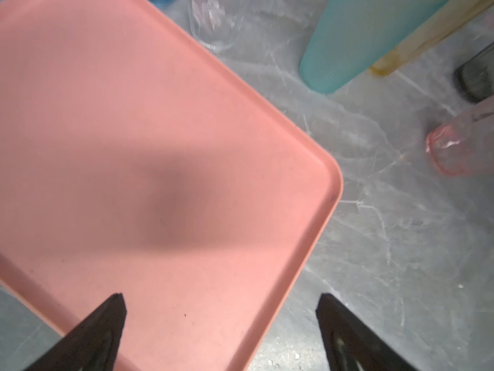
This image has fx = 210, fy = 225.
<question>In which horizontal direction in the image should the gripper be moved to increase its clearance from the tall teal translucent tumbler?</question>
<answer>left</answer>
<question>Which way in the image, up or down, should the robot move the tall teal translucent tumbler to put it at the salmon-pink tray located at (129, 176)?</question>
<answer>down</answer>
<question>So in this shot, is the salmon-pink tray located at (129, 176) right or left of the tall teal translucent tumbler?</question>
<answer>left</answer>
